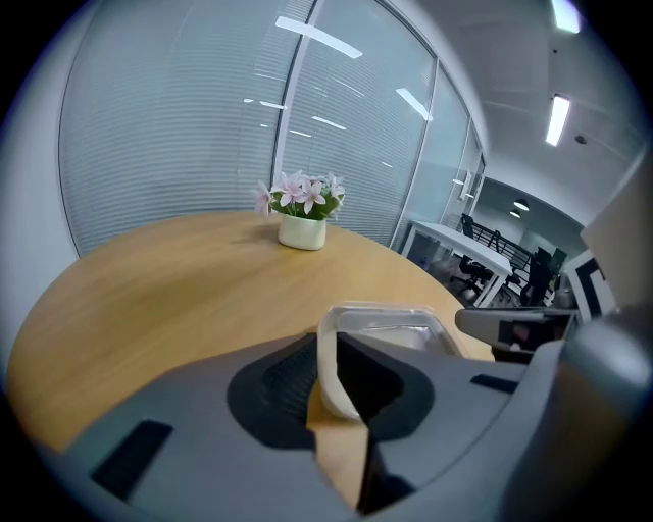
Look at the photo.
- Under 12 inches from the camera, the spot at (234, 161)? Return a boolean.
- false
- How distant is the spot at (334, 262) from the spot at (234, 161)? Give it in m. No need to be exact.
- ~0.59 metres
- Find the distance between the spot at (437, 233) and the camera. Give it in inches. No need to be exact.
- ~45 inches
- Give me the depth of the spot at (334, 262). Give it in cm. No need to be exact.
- ~35 centimetres
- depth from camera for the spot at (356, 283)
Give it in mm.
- ~296 millimetres
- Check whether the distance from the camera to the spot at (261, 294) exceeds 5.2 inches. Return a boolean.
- true
